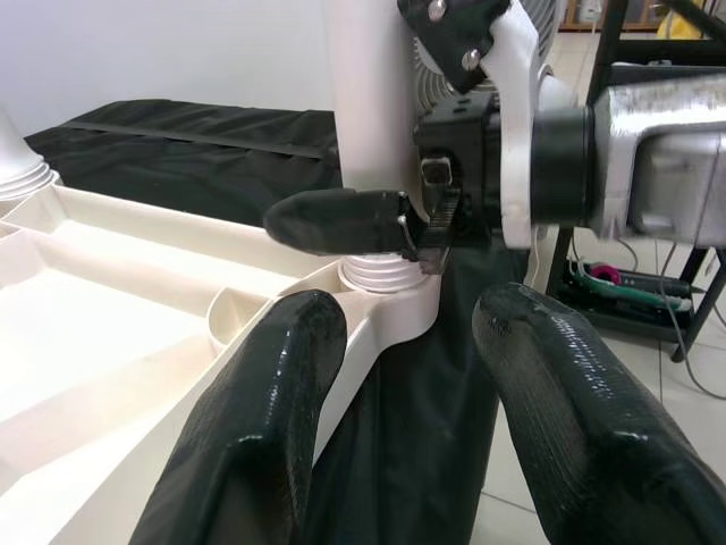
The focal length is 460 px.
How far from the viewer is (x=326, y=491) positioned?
202 millimetres

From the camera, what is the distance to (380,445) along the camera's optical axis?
218mm

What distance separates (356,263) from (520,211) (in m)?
0.092

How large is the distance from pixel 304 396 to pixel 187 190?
1.266ft

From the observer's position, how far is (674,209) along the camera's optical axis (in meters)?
0.146

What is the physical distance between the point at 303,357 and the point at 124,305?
25.8 centimetres

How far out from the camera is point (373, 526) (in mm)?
190

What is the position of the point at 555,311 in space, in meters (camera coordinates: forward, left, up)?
(0.077, -0.032, -0.007)

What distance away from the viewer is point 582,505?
6.2 centimetres

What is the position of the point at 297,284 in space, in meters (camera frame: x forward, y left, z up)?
(0.237, 0.034, -0.009)

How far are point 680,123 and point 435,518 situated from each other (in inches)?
6.72

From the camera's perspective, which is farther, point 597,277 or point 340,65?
point 597,277

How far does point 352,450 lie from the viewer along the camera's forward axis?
0.216 meters

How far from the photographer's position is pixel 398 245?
18.6cm

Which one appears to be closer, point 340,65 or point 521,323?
point 521,323

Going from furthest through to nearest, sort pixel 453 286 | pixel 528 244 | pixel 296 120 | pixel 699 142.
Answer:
pixel 296 120
pixel 453 286
pixel 528 244
pixel 699 142

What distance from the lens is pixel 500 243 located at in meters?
0.191

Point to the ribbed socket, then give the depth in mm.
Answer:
[380,274], 230 mm
